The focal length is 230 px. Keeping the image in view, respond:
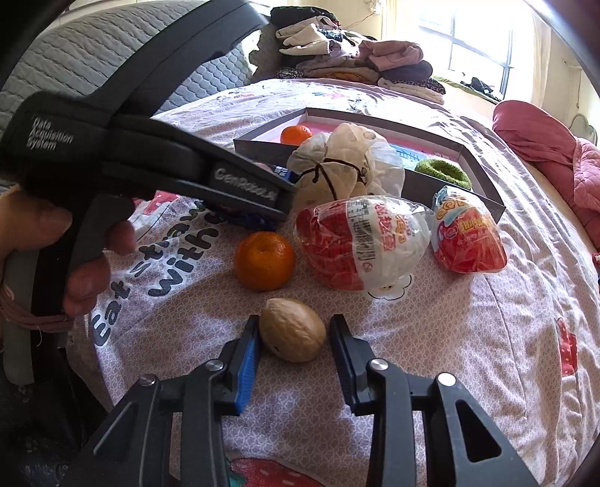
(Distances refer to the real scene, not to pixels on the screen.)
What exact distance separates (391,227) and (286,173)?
0.311 ft

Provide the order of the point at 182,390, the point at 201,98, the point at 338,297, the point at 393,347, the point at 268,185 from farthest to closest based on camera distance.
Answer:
the point at 201,98, the point at 338,297, the point at 393,347, the point at 268,185, the point at 182,390

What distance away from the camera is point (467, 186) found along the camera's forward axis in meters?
0.19

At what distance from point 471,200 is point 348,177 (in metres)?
0.09

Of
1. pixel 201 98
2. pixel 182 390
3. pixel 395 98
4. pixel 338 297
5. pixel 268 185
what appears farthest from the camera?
pixel 201 98

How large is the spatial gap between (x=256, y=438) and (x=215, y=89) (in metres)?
1.12

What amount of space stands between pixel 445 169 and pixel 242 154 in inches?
9.71

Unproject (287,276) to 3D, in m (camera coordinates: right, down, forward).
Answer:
(-0.006, 0.008, 0.136)

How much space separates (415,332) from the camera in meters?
0.12

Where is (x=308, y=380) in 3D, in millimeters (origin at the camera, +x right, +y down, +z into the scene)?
(5, 58, 102)

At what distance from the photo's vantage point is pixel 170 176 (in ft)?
0.19

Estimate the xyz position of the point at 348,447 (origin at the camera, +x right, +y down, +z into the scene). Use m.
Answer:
(0.023, 0.083, 0.077)

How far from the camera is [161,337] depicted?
11.7 centimetres

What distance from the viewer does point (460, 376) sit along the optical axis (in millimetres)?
96

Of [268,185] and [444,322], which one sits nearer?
[268,185]

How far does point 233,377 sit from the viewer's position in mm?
70

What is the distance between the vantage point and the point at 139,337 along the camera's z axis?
11.6cm

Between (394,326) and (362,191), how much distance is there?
9.0cm

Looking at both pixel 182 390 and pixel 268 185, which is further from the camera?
pixel 268 185

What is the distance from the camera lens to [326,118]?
364mm

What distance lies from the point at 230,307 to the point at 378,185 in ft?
0.42

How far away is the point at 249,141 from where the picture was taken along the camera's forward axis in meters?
0.22
